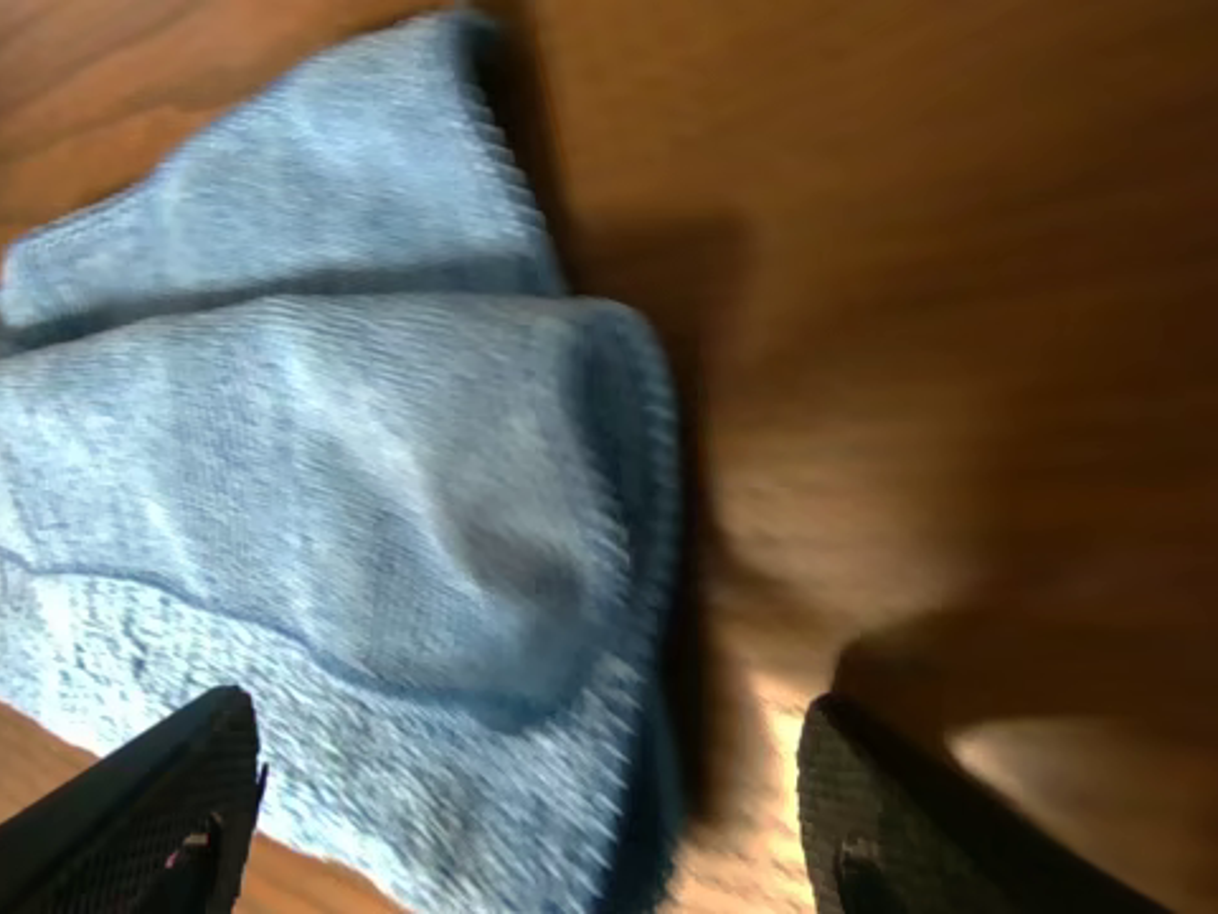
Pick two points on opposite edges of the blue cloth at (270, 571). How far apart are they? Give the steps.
Physical span ≈ 12.9 cm
Opposite edges: (263, 95), (275, 836)
Apparent span = √((275 − 263)² + (836 − 95)²) = 741 px
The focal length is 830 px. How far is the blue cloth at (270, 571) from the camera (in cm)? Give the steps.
Depth = focal length × physical span / apparent span = 830 × 12.9 / 741 = 14.4 cm
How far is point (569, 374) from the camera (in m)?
0.090
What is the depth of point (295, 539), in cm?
13.6
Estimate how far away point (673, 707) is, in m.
0.108
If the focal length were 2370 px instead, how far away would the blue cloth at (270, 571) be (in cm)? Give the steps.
Depth = focal length × physical span / apparent span = 2370 × 12.9 / 741 = 41.3 cm
